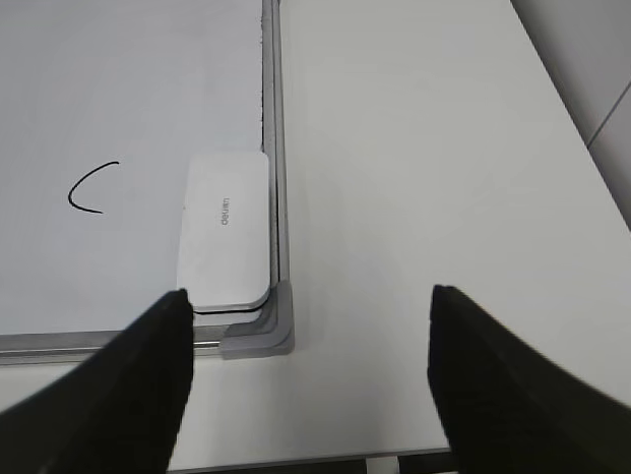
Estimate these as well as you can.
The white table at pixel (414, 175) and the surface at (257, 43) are 21.9 centimeters apart.
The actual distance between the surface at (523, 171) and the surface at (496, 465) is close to 38.3 centimeters.
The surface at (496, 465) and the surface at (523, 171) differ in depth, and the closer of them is the surface at (496, 465).
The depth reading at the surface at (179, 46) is 49.8 centimeters.
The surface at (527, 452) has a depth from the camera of 7.1 centimeters.
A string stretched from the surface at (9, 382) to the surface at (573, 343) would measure 37.1 centimeters.
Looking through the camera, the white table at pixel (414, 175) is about 42.1 centimeters away.
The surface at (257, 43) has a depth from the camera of 50.2 centimeters.
